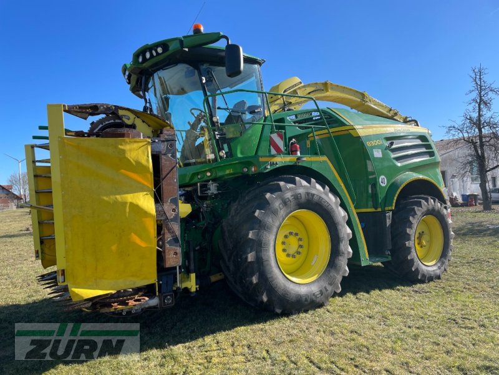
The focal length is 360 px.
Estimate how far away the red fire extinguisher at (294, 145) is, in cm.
439.5
